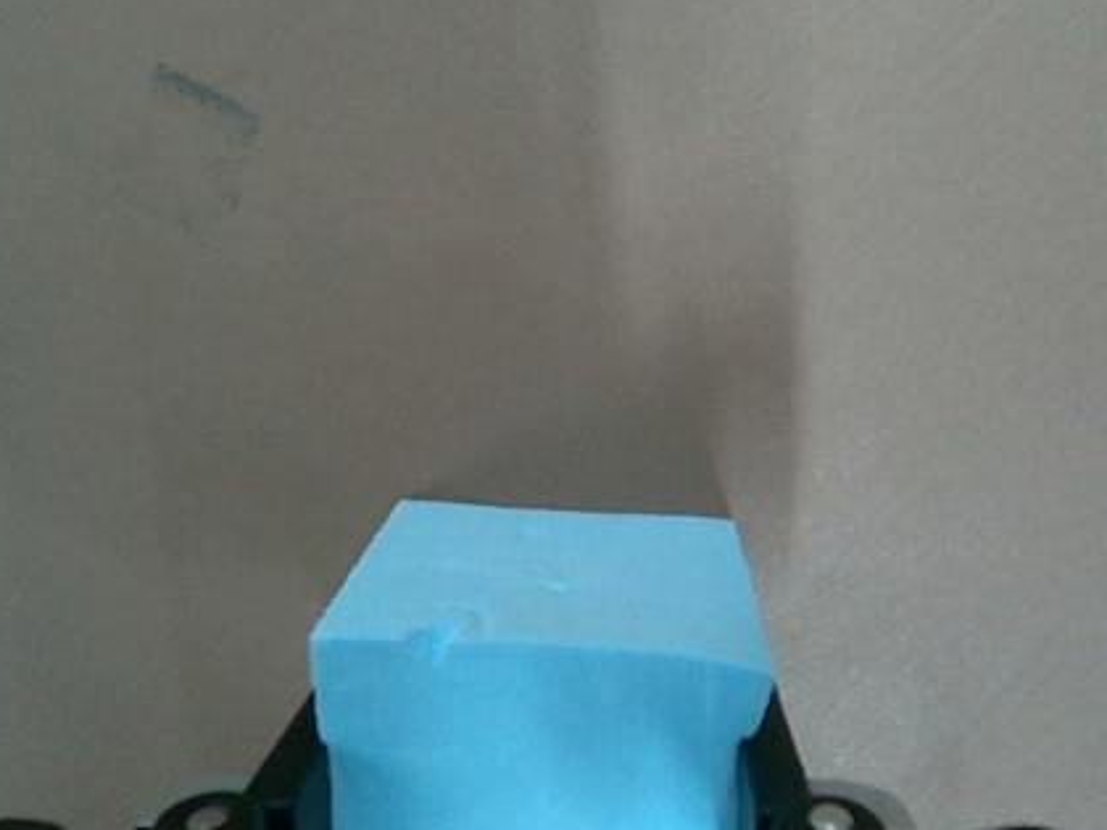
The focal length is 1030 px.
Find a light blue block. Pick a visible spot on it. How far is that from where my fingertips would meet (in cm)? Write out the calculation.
Where the fingertips would meet: at (545, 763), depth ≈ 16.4 cm
Light blue block: at (544, 681), depth ≈ 12.7 cm
Forward = object depth - fingertip depth = 12.7 - 16.4 = -3.7 cm
Right of the fingertips ≈ 0.2 cm
Down from the fingertips ≈ -2.4 cm
Straight-line distance = √(forward² + right² + down²) = √((-3.7)² + 0.2² + (-2.4)²) = 4.4 cm
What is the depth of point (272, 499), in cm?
18.6
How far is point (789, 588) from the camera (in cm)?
18.6
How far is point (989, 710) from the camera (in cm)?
18.9
